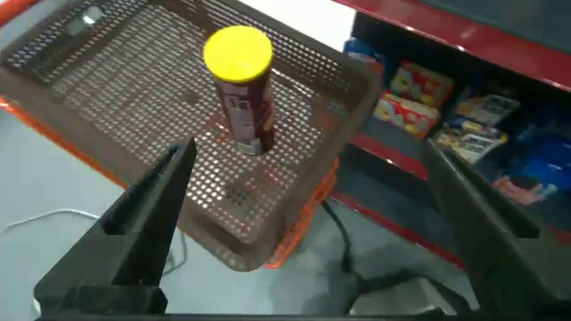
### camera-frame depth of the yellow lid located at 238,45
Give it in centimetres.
approx. 32.9 centimetres

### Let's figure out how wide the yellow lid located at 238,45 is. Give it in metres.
approx. 0.076 metres

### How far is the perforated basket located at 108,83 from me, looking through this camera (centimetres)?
approx. 53.3 centimetres

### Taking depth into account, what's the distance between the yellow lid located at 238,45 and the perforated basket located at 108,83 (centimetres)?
approx. 34.1 centimetres

